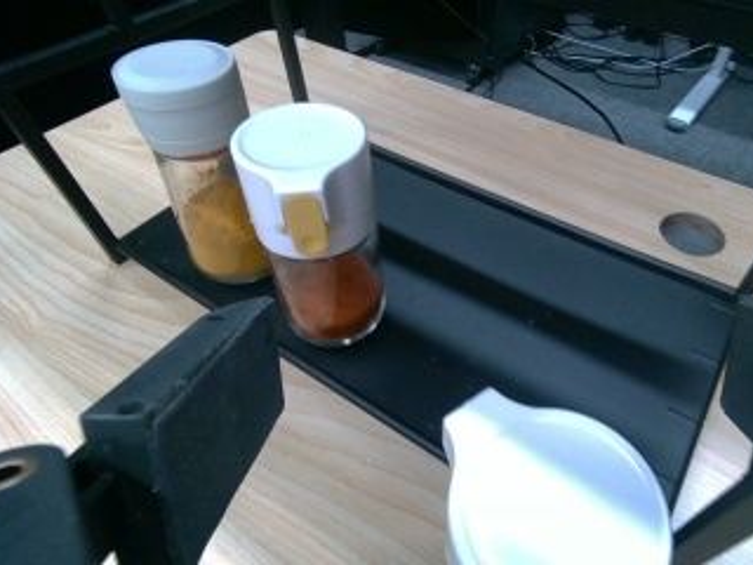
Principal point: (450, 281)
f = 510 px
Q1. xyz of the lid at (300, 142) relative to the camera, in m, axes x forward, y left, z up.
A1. [0.225, 0.066, 0.061]

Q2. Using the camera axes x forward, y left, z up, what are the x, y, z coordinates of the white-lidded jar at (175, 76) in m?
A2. [0.240, 0.130, 0.097]

